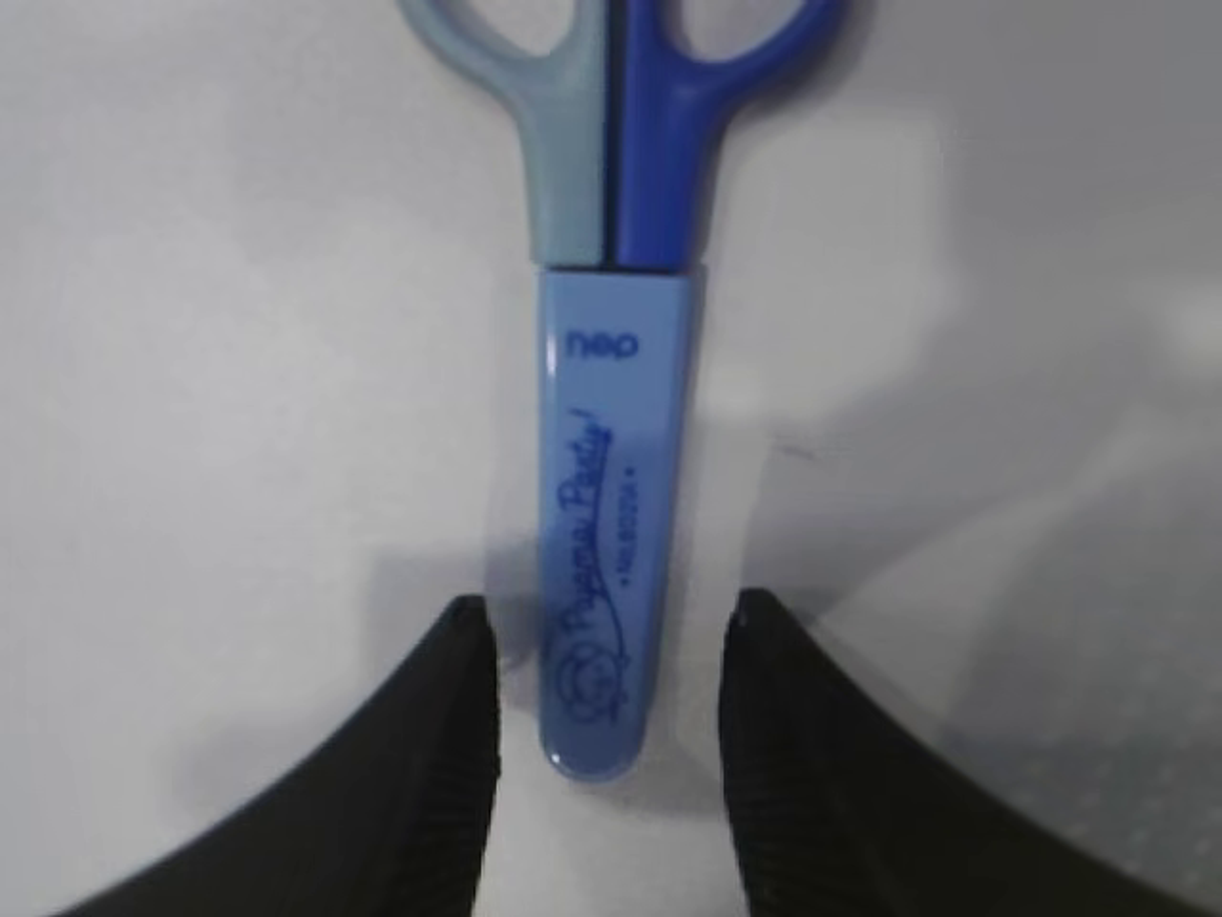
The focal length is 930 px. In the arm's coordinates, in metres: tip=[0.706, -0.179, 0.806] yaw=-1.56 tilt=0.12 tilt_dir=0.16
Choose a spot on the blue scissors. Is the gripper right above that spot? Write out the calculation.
Blue scissors: at (621, 119)
Where the gripper would land: (606, 616)
Error right in the picture ≈ 0.002 m
Error up in the picture ≈ 0.062 m
Picture right, in the arm's axes = (cos(yaw), sin(yaw)) = (cos(-1.56), sin(-1.56)) = (0.011, -1.000)
Picture up, in the arm's axes = (-sin(yaw), cos(yaw)) = (1.000, 0.011)
Move = error right · picture right + error up · picture up = 0.002 · (0.011, -1.000) + 0.062 · (1.000, 0.011) = (0.062, -0.001) m
New position = tip + move = (0.706, -0.179) + (0.062, -0.001) = (0.768, -0.180) m
Length of the move = √(0.062² + (-0.001)²) = 0.062 m
Lined up (within 0.02 m)? 0.062 ≥ 0.02, so no
